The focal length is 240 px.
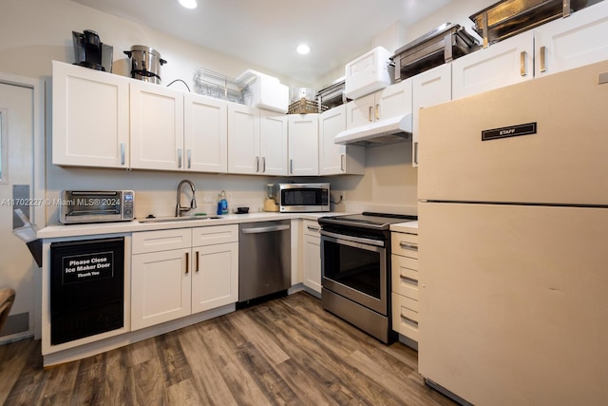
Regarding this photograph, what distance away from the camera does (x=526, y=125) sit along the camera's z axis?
107 cm

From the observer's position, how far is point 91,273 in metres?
1.75

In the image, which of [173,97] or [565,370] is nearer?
[565,370]

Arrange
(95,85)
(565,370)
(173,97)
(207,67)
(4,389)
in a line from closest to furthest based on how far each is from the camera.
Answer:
(565,370), (4,389), (95,85), (173,97), (207,67)

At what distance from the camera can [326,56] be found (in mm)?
3090

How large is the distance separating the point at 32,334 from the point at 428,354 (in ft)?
9.96

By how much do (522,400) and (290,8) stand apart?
3.13 meters

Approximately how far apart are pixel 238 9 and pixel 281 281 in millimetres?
2740

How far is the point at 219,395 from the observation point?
1429 millimetres

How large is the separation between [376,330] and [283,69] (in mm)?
3361

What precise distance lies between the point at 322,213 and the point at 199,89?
2.03m

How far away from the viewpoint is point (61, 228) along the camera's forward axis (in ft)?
5.64

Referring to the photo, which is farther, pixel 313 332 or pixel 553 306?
pixel 313 332

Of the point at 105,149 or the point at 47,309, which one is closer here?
the point at 47,309

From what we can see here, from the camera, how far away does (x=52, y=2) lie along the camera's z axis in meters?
2.09

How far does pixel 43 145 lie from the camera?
6.67 feet

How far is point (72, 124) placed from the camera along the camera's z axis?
6.31 ft

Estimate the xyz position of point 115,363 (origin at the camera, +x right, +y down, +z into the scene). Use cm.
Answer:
(-132, 112, 169)

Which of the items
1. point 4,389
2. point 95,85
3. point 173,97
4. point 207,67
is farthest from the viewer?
point 207,67

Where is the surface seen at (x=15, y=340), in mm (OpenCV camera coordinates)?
(-2311, 1104, 1943)

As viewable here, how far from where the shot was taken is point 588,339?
938 millimetres

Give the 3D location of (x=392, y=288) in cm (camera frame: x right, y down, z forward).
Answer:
(69, 67, 190)

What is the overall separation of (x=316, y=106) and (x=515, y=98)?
2415 mm
